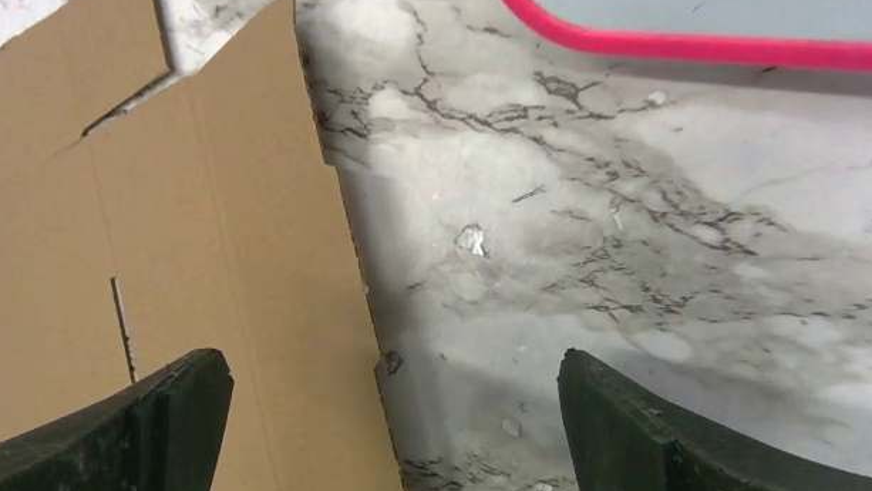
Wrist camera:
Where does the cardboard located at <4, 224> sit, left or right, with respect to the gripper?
left
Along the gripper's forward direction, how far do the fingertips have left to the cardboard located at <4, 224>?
~12.7cm
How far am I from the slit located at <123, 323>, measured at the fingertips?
~15.2cm
